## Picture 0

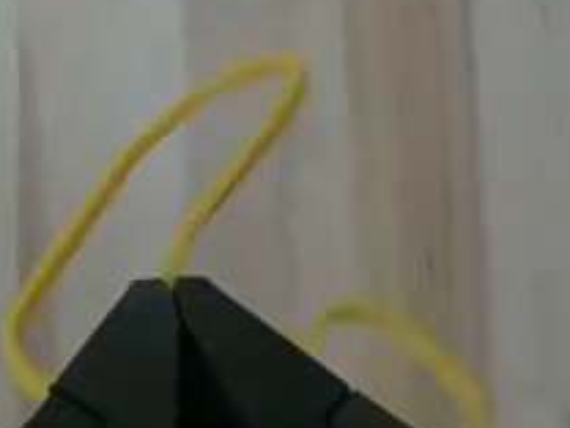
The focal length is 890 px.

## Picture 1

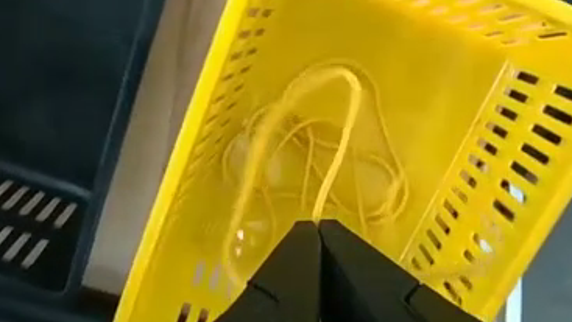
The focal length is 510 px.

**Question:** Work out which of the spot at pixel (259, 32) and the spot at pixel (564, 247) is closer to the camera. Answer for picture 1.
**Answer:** The spot at pixel (259, 32)

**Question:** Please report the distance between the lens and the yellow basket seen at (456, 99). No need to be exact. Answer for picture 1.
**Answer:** 20 centimetres

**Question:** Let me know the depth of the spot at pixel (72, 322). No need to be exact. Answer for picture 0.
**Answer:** 24 centimetres

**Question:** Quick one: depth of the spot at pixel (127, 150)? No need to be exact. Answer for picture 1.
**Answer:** 21 centimetres

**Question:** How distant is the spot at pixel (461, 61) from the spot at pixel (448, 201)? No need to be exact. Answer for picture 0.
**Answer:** 4 centimetres

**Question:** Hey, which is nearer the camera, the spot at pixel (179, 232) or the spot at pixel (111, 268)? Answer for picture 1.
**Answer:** The spot at pixel (179, 232)

